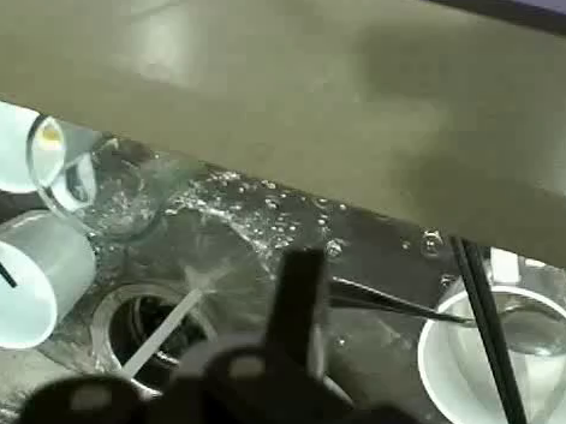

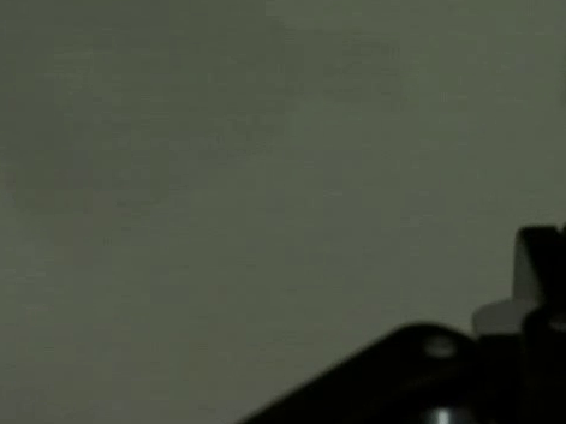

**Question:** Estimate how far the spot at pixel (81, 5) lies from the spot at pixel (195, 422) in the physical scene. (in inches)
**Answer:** 8.1 inches.

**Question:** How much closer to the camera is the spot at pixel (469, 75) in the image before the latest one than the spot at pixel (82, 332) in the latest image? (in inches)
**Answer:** 7.4 inches.

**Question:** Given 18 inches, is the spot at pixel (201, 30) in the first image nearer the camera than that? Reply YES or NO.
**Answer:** YES.

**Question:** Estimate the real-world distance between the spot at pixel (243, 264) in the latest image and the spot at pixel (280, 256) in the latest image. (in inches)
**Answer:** 0.7 inches.

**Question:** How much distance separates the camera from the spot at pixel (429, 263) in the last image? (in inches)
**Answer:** 15.1 inches.

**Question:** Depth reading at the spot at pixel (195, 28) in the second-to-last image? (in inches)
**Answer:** 11.0 inches.

